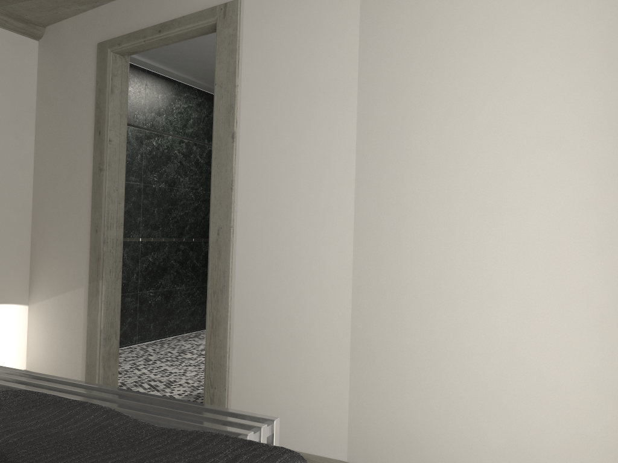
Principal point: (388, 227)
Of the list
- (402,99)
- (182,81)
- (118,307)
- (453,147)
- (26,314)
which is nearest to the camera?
(453,147)

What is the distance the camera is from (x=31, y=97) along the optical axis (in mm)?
4292

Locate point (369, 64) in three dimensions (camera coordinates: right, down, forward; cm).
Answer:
(-10, -84, 270)

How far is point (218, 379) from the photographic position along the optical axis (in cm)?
303

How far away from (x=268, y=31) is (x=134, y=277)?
133 inches

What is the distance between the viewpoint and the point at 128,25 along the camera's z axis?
365 cm

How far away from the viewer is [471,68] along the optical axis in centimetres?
240

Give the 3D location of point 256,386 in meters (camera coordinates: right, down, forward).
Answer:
(-0.73, 0.89, 2.93)

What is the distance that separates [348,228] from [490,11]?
1.24 metres

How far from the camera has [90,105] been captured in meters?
3.89

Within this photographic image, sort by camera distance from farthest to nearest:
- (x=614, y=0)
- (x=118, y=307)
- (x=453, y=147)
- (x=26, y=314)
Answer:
(x=26, y=314)
(x=118, y=307)
(x=453, y=147)
(x=614, y=0)

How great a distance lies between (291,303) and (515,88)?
159 centimetres

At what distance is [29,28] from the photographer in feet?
13.7

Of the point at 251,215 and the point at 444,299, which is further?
the point at 251,215

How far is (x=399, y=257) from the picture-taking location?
2.57 meters

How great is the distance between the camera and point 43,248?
4.20 meters

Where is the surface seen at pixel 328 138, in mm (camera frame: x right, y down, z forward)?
(-318, -471, 2798)

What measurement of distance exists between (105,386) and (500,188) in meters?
1.79

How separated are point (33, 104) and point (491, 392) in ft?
14.0

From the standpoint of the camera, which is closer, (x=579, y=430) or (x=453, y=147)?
(x=579, y=430)

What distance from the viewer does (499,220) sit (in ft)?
7.57

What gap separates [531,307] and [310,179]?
133 centimetres
